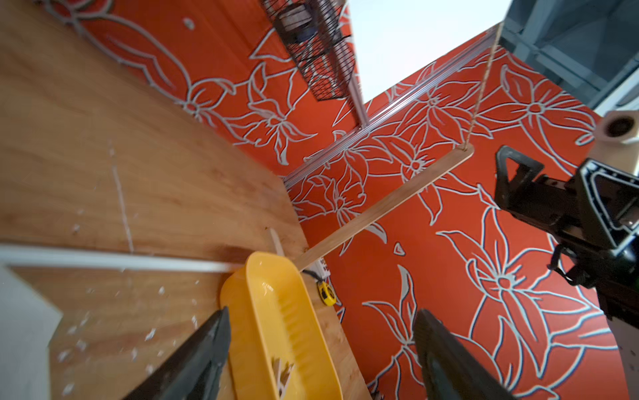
In this image, the depth of point (x=320, y=370) is roughly 14 inches.
Checking point (x=586, y=207) against point (x=360, y=100), the one with less depth is point (x=586, y=207).
The distance separating point (x=586, y=207) and point (x=360, y=100) is roughly 24 inches.
Of the pair point (x=111, y=309) and point (x=346, y=272), the one farther out is point (x=346, y=272).
